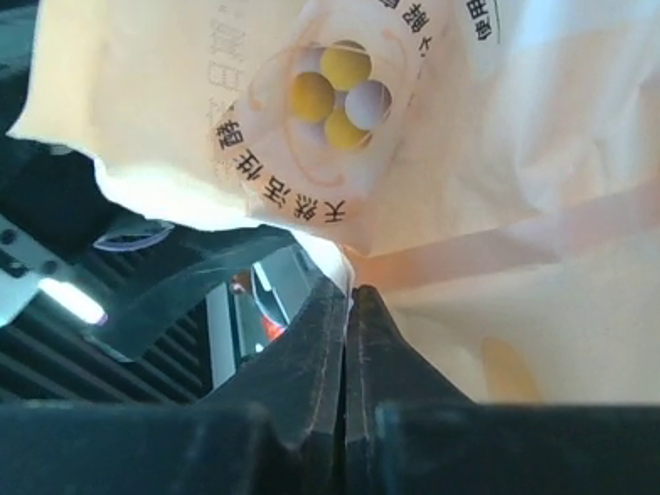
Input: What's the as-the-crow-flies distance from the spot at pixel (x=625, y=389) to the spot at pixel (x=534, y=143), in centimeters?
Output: 6.0 cm
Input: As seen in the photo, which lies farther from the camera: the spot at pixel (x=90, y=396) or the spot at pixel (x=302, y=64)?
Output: The spot at pixel (x=90, y=396)
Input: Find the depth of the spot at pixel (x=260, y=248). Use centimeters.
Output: 23.2 cm
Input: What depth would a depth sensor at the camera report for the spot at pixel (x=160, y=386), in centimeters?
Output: 403.3 cm
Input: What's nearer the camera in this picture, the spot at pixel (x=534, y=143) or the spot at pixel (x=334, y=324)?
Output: The spot at pixel (x=334, y=324)
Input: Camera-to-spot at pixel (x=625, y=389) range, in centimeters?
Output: 15.0 cm
